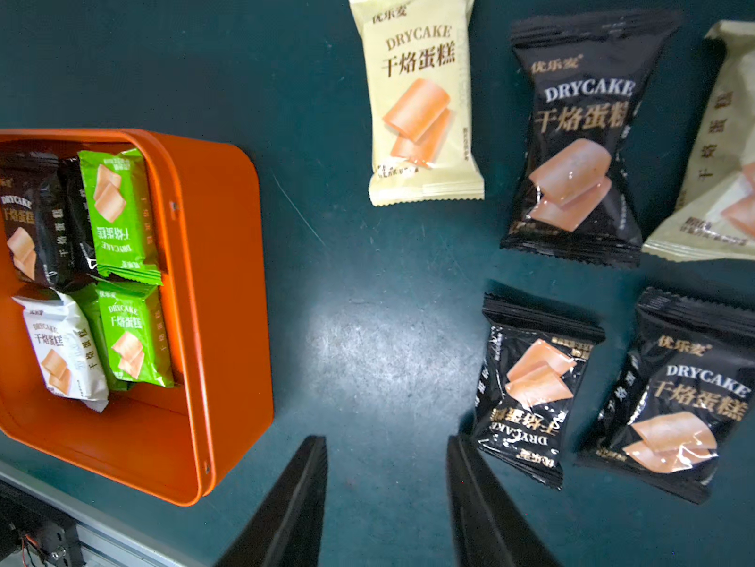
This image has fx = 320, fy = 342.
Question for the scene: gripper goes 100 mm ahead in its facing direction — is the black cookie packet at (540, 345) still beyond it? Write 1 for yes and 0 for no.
0
